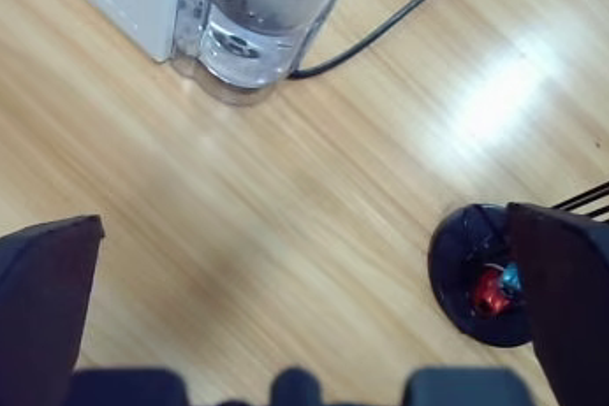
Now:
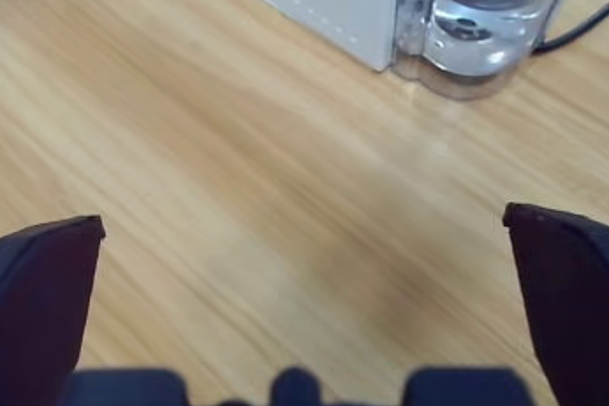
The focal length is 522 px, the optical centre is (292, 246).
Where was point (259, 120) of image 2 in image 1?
[30, 84]
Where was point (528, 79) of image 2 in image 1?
[283, 98]
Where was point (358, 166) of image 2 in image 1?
[129, 146]
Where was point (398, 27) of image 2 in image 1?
[178, 27]
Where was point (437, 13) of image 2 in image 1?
[212, 24]
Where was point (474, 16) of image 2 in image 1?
[244, 36]
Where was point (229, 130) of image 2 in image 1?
out of view
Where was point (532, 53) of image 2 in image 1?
[288, 77]
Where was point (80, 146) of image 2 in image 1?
out of view
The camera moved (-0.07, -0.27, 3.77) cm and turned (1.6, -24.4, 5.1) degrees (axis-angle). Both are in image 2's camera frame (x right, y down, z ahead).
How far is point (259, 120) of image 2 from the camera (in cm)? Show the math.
In image 1: (30, 84)
Lens distortion: small
Without the rotation = (30, 84) rotated by (-1.6, 24.4, -5.1) degrees = (261, 129)
Shift in y = 129 − 120 = 9 px, too small to triangulate
Depth ≈ 33.6 cm
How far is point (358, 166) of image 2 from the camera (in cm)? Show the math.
In image 1: (129, 146)
Lens distortion: small
Without the rotation = (129, 146) rotated by (-1.6, 24.4, -5.1) degrees = (349, 169)
Shift in x = 349 − 358 = -9 px, too small to triangulate
Depth ≈ 31.8 cm
